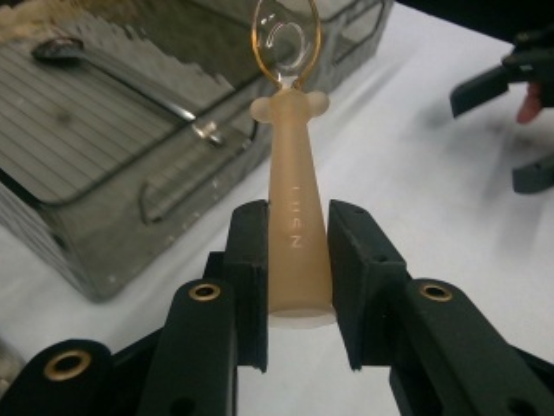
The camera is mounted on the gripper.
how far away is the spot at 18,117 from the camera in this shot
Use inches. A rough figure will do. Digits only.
10

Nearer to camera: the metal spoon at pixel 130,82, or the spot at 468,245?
spot at 468,245

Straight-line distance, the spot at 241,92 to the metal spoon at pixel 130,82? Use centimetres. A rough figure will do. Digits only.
16

